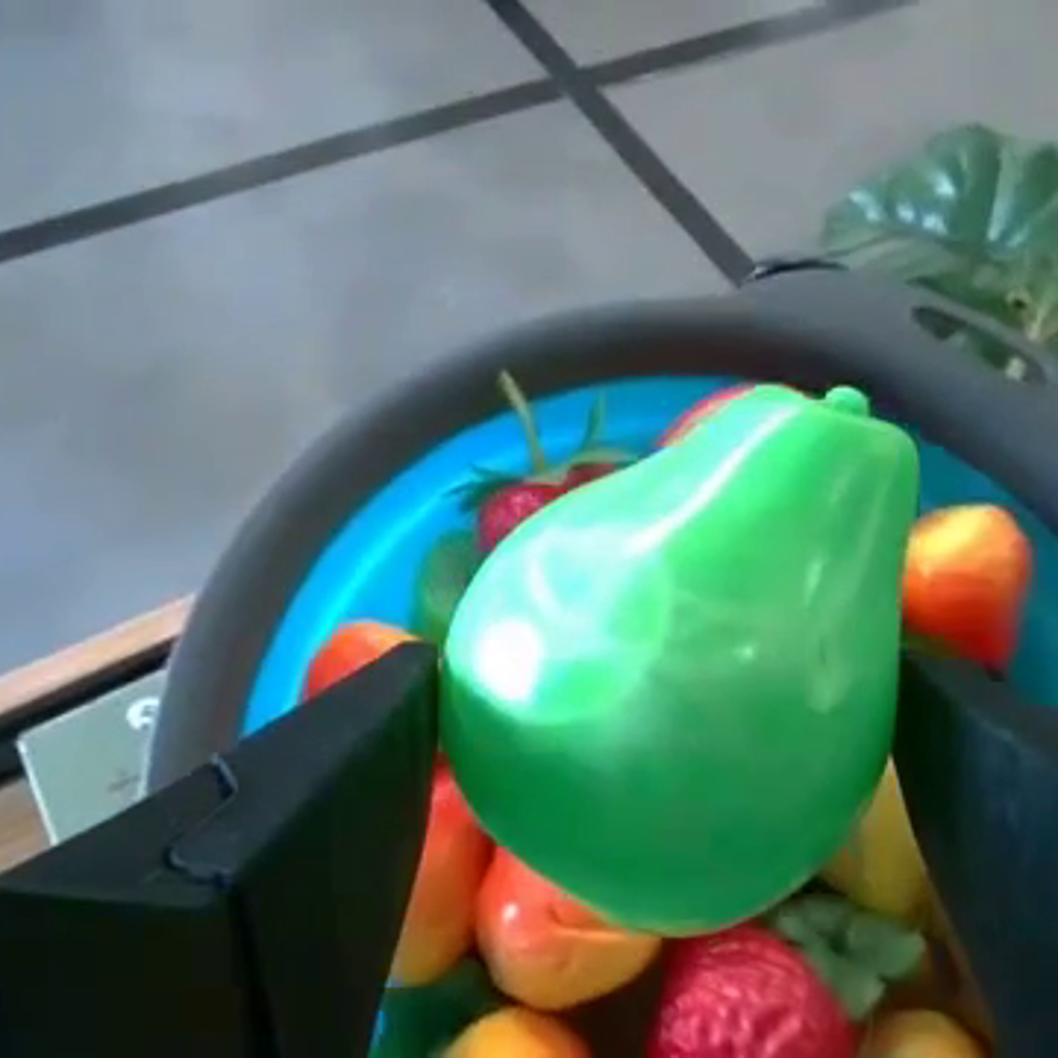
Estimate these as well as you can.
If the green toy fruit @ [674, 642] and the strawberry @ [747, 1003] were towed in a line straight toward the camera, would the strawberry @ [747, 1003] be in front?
no
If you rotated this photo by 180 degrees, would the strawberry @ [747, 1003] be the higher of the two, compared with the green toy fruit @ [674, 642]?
yes
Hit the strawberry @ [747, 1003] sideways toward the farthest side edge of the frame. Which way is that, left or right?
left
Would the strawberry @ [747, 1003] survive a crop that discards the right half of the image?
no
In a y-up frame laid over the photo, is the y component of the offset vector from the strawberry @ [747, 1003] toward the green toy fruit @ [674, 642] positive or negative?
positive
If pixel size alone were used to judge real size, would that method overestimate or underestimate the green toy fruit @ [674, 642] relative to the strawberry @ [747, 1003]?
overestimate
